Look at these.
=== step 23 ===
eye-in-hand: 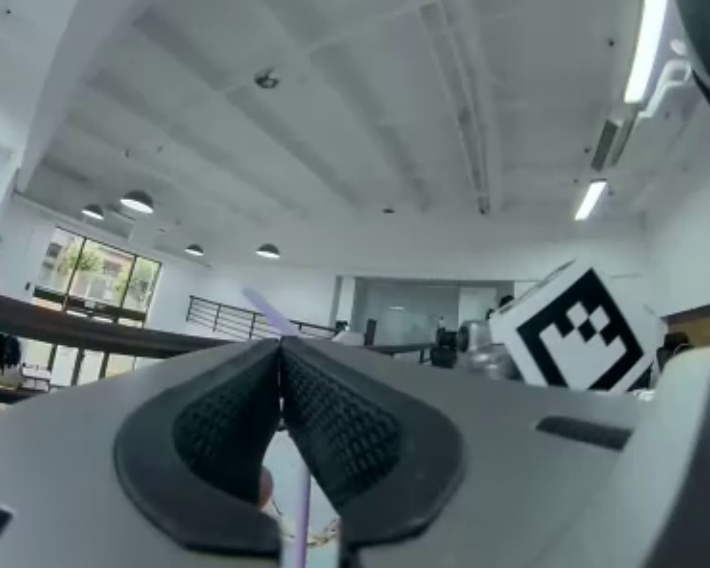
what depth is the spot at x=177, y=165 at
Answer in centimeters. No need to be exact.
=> 464 centimeters
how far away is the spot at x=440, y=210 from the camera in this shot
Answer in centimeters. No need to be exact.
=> 591 centimeters
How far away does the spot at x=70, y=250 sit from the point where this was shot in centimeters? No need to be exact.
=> 499 centimeters
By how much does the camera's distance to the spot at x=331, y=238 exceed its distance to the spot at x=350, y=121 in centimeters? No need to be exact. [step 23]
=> 344 centimeters
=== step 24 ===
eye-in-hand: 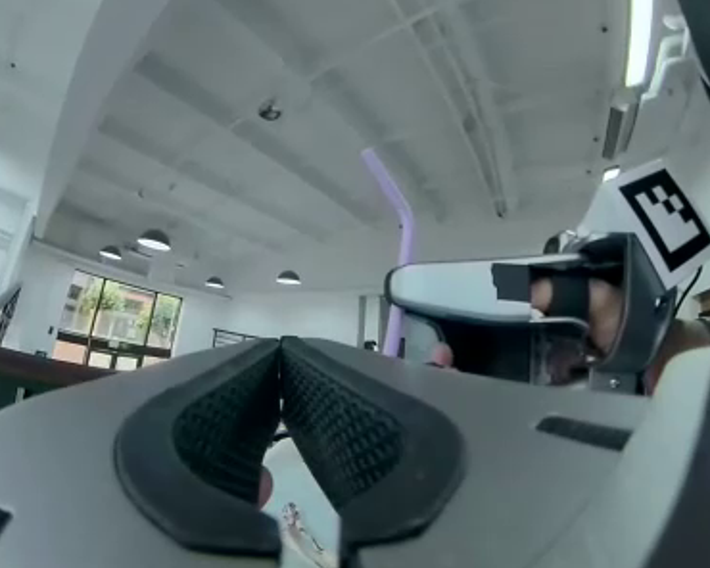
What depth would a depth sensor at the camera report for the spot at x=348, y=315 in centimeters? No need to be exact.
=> 690 centimeters
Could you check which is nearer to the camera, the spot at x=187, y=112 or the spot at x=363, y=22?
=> The spot at x=363, y=22
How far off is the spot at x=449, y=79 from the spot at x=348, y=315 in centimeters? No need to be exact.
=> 539 centimeters
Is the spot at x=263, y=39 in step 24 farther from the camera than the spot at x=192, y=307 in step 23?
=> No
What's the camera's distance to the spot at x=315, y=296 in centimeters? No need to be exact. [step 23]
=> 689 centimeters
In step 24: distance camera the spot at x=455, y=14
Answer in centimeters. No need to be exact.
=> 164 centimeters
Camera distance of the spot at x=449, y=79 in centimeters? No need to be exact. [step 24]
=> 230 centimeters
